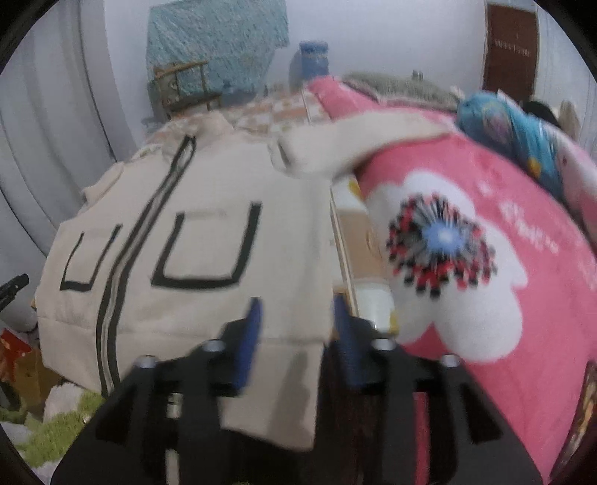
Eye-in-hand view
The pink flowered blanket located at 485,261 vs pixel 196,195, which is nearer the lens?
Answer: the pink flowered blanket located at 485,261
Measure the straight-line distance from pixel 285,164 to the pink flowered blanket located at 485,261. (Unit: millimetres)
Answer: ~301 millimetres
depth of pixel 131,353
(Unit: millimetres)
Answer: ~163 millimetres
